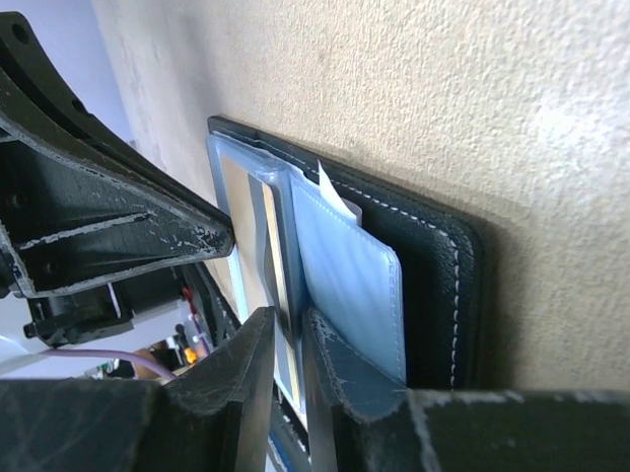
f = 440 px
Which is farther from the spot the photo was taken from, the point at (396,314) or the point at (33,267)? The point at (33,267)
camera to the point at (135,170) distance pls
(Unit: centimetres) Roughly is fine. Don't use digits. Seventeen centimetres
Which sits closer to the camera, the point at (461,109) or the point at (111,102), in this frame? The point at (461,109)
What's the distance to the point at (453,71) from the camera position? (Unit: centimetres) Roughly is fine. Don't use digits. Seven centimetres
